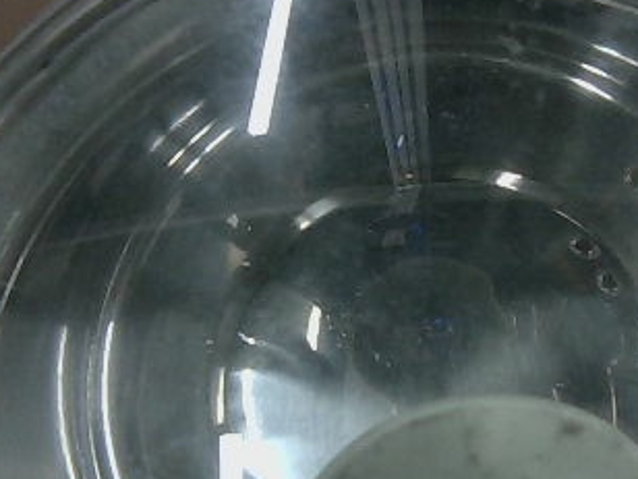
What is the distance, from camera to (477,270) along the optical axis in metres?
0.246

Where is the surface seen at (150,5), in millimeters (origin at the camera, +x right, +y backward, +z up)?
(-29, -174, 40)

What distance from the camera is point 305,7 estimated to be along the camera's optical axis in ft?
0.611

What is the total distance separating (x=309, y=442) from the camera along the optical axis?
252mm

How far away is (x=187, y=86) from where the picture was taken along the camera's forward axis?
0.193 meters

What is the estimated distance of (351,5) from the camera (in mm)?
186

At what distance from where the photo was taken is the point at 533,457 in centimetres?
13.9

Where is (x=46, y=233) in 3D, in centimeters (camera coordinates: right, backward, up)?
(-5.2, -19.5, 0.1)

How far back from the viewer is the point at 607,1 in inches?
7.15

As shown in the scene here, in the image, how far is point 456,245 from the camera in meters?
0.241

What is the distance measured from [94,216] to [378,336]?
0.255 ft

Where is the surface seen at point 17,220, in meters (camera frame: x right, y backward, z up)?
(-0.055, -0.188, 0.003)

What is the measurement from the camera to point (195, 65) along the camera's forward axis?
0.189 m

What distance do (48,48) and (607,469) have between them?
0.377 ft
